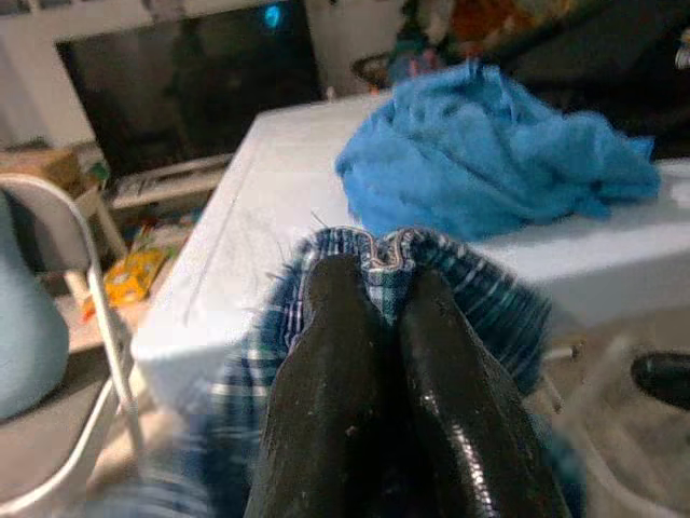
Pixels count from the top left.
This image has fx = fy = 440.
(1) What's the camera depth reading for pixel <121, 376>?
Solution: Approx. 77.3 cm.
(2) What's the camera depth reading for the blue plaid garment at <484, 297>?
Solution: Approx. 11.4 cm.
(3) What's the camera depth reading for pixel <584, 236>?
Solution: Approx. 27.0 cm.
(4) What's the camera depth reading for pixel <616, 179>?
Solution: Approx. 26.6 cm.
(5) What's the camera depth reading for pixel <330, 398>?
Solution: Approx. 5.8 cm.
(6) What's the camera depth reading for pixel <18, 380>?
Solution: Approx. 70.1 cm.
